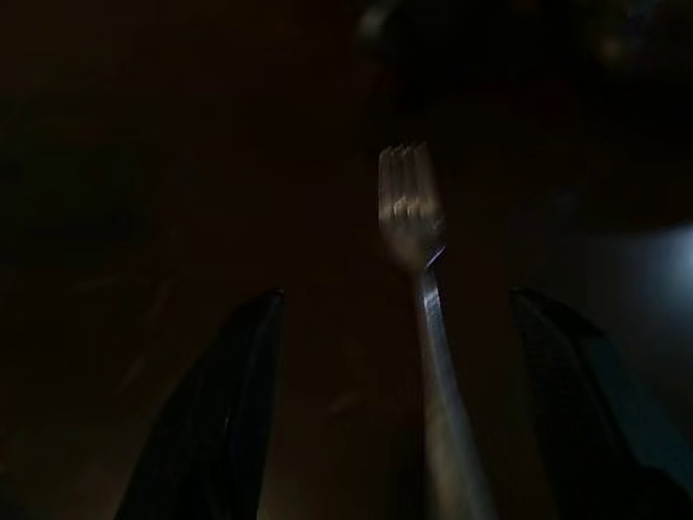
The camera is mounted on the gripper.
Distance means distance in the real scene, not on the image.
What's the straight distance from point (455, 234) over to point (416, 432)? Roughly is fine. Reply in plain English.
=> Around 9 centimeters.
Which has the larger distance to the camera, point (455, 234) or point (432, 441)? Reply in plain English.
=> Farther: point (455, 234)
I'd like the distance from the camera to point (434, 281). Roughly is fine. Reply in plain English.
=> Approximately 19 centimeters.
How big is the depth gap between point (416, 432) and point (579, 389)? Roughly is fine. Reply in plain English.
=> Just about 8 centimeters.
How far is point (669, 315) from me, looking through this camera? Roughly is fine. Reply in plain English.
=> It's 18 centimeters away.
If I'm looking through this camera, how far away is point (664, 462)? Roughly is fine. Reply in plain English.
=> 7 centimeters from the camera.
